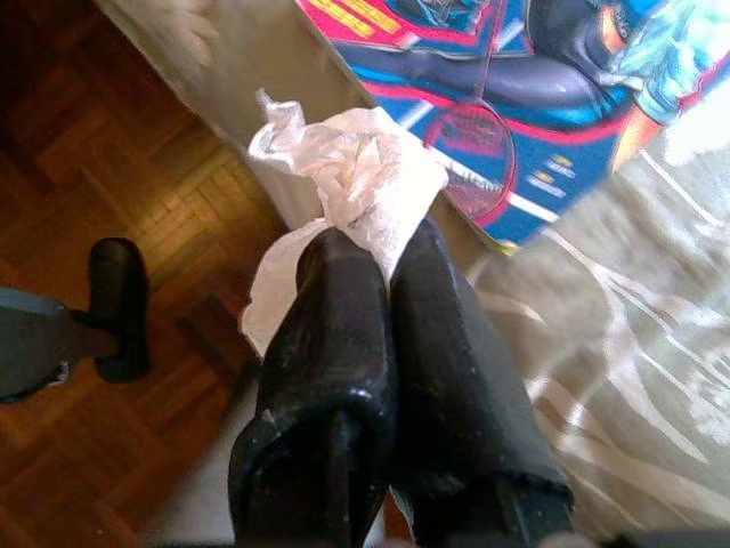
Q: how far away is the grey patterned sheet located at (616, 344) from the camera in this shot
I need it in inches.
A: 9
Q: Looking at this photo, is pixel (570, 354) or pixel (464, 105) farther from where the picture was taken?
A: pixel (570, 354)
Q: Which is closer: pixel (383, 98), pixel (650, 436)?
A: pixel (383, 98)
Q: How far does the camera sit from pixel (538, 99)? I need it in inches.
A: 8
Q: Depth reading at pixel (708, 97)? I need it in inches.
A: 8
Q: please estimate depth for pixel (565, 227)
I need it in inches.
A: 8
